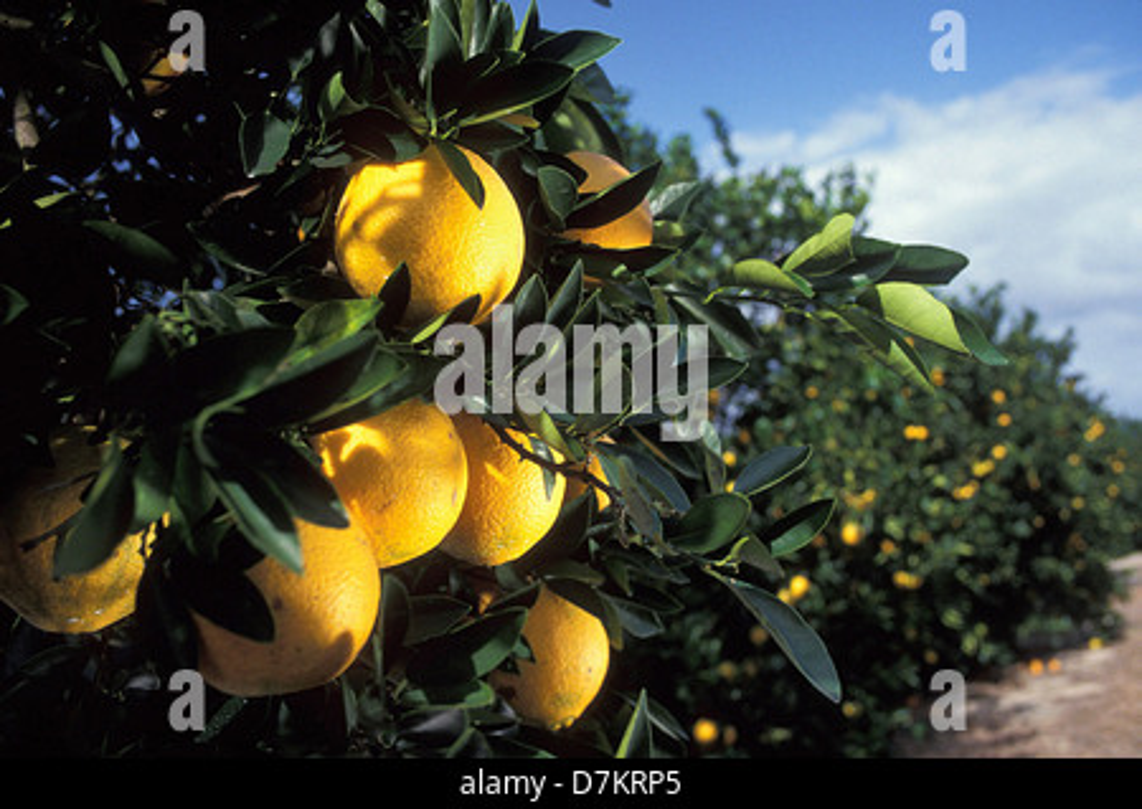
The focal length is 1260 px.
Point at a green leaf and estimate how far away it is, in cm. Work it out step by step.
Pixel: (252, 500)
Endpoints: (204, 437), (300, 571)
Span in the image = √((300 - 204)² + (571 - 437)²) = 165 px
Physical span ≈ 5.7 cm
Depth = focal length · physical span / span in the image = 1260 · 5.7 / 165 = 43.5 cm
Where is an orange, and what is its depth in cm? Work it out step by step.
Pixel: (430, 234)
Endpoints: (338, 211), (521, 257)
Span in the image = √((521 - 338)² + (257 - 211)²) = 189 px
Physical span ≈ 8.4 cm
Depth = focal length · physical span / span in the image = 1260 · 8.4 / 189 = 56.0 cm
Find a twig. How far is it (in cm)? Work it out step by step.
Pixel: (554, 465)
Endpoints: (485, 422), (620, 498)
Span in the image = √((620 - 485)² + (498 - 422)²) = 155 px
Physical span ≈ 7.1 cm
Depth = focal length · physical span / span in the image = 1260 · 7.1 / 155 = 57.7 cm
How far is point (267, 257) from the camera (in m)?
0.59
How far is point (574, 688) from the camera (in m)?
0.65
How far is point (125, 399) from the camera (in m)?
0.45
